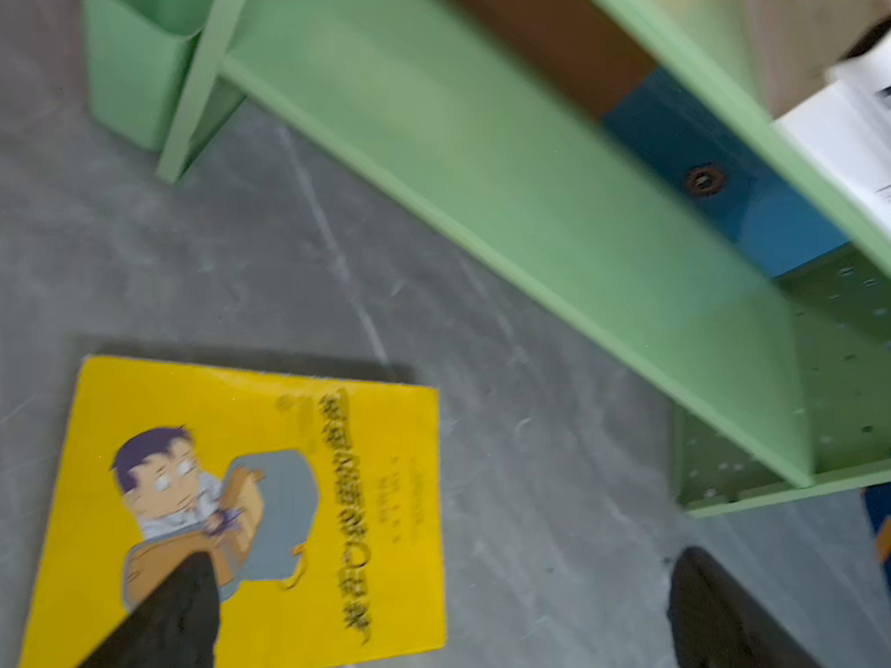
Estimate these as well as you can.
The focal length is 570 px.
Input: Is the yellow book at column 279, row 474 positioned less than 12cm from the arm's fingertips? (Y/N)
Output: N
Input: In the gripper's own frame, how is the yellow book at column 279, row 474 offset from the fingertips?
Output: left: 9.3cm / down: 15.9cm / forward: 17.8cm
